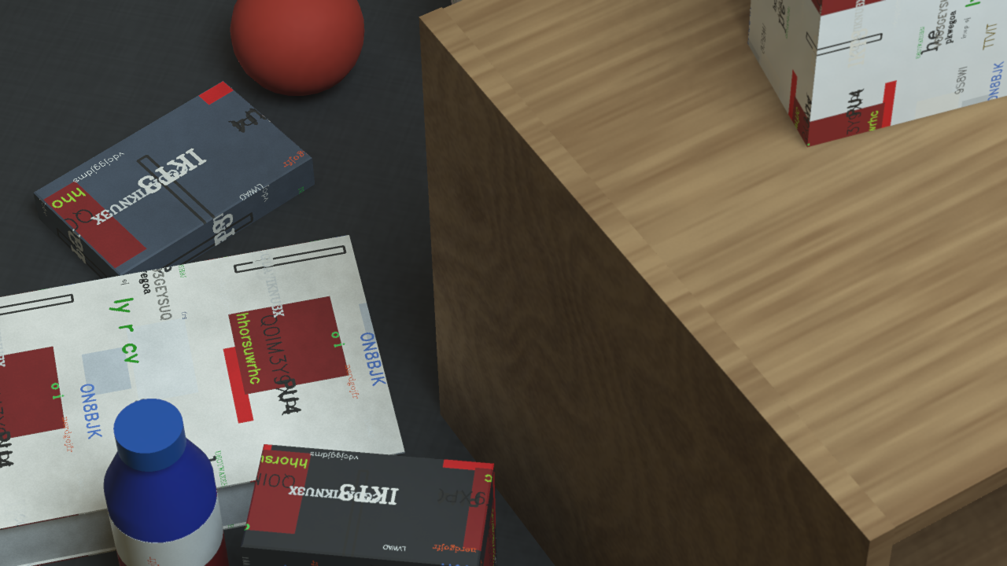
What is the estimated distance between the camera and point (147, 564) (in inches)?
46.14

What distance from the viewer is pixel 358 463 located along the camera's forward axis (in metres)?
1.165

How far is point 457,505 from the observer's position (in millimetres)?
1149

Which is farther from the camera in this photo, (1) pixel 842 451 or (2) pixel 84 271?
(2) pixel 84 271

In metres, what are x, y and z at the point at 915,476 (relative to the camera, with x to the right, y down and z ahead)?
(0.147, 0.069, 0.939)

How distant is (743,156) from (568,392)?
0.475 ft

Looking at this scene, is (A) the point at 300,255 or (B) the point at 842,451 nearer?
(B) the point at 842,451

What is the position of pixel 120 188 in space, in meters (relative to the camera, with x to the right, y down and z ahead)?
(-0.200, -0.049, 1.375)

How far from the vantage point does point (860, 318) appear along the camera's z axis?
3.241 feet

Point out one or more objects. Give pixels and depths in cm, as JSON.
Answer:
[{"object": "bottle", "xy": [162, 492], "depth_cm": 114.2}]

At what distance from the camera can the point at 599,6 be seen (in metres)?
1.102

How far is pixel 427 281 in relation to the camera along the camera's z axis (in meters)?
1.359

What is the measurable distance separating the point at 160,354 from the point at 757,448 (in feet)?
1.335

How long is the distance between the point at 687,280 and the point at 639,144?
0.242 ft

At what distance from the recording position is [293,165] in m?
1.384

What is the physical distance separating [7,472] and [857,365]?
17.91 inches

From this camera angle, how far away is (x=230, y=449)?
124.6 centimetres

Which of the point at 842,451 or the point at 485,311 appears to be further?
the point at 485,311
